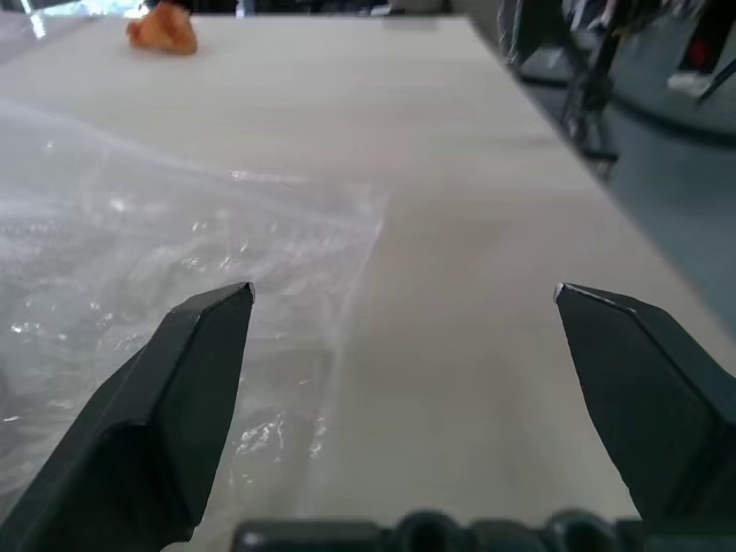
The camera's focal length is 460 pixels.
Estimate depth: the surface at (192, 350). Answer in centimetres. 6.8 cm
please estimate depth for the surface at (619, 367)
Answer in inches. 3.1 in
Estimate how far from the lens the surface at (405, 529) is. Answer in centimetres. 5.6 cm
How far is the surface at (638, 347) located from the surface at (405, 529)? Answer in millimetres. 49 mm
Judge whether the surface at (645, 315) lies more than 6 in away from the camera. nope
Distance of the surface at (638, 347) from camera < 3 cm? nope
